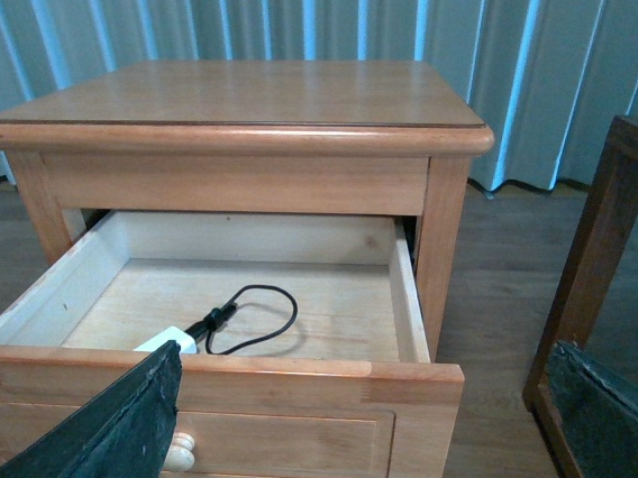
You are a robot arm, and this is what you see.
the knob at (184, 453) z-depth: 11 inches
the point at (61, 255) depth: 19 inches
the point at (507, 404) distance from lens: 29 inches
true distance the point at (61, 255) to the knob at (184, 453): 12 inches
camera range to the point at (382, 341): 17 inches
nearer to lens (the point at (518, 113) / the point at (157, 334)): the point at (157, 334)
